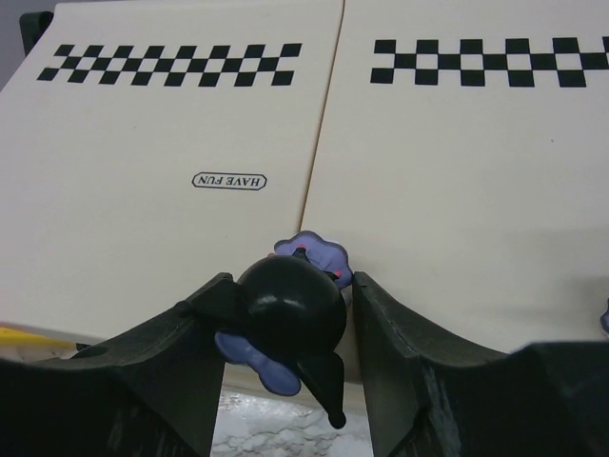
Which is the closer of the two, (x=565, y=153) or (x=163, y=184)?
(x=565, y=153)

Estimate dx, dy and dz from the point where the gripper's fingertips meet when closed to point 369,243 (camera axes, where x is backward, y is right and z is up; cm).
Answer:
(-1.6, 3.4, 1.4)

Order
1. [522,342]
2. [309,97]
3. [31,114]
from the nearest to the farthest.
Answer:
[522,342], [309,97], [31,114]

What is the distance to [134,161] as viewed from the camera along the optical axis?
8.27 inches

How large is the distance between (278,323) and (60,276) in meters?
0.13

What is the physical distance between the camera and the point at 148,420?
69 millimetres

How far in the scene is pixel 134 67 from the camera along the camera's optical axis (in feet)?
0.82

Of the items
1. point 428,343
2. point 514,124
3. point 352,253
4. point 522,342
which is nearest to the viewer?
point 428,343

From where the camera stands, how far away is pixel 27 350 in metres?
0.64

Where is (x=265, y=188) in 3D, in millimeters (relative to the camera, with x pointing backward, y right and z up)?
(-187, -21, 21)

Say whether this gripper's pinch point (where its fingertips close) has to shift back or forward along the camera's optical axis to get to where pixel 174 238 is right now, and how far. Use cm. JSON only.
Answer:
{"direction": "forward", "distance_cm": 3.2}

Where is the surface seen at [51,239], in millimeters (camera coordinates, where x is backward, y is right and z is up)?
(-191, -132, -5)

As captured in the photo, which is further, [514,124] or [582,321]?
[514,124]

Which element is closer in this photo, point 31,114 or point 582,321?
point 582,321

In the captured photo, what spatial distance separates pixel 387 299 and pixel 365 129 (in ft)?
0.37

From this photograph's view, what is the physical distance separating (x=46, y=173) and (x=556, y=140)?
274 mm

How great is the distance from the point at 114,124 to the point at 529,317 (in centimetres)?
24.1

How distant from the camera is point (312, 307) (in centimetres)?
11.4

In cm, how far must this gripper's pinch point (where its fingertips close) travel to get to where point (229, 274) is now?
2.5

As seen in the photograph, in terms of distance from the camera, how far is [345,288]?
0.15 metres

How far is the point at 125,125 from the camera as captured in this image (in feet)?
0.74

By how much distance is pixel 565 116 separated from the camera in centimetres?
18.2

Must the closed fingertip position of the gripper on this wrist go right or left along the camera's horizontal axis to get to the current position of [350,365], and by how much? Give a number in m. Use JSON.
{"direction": "right", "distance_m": 0.023}

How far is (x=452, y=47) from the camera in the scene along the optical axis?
0.21 metres

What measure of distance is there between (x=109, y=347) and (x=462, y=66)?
0.22 metres

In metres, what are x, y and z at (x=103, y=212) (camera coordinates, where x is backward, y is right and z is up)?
(-0.195, -0.107, 0.009)

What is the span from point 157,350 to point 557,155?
187mm
